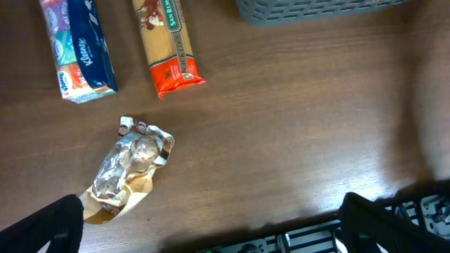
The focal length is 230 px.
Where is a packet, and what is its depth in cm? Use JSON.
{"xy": [86, 80], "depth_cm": 35.7}
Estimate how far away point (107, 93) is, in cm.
40.5
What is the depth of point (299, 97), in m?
0.449
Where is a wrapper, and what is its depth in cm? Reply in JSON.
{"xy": [138, 154], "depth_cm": 36.2}
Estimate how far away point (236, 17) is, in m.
0.450
